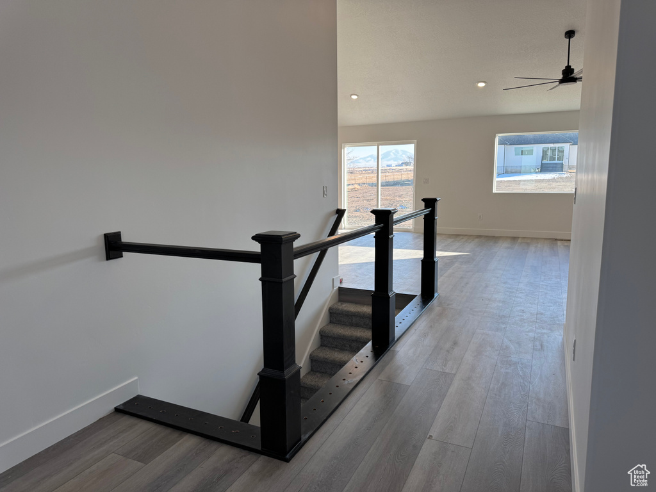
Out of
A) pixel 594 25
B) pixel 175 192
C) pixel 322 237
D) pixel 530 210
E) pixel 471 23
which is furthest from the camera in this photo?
pixel 530 210

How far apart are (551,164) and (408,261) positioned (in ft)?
12.8

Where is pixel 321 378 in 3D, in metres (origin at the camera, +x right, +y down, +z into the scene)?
(-0.05, 1.18, 3.89)

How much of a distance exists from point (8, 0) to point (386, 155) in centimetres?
790

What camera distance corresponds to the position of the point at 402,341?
284 cm

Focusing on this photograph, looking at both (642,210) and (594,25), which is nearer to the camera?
(642,210)

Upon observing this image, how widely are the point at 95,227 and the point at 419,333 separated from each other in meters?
2.08

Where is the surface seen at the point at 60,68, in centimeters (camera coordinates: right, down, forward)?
(-107, -71, 175)

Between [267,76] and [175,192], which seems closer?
[175,192]

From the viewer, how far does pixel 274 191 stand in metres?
3.27

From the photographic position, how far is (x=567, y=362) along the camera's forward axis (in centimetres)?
235

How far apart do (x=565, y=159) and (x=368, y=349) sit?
6.83 meters

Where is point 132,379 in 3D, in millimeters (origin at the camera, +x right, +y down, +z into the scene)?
(-963, 657, 2148)

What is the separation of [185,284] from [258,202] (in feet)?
2.81

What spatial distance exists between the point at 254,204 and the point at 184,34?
44.4 inches

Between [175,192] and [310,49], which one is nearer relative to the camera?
[175,192]

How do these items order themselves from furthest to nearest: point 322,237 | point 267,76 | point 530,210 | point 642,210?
1. point 530,210
2. point 322,237
3. point 267,76
4. point 642,210

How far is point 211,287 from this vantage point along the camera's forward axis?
2725 millimetres

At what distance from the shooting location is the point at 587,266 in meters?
1.49

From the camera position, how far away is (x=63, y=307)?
5.96 ft

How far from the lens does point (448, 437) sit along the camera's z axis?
1795 mm

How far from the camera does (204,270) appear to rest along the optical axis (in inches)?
104

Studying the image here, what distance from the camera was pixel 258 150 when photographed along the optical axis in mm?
3059
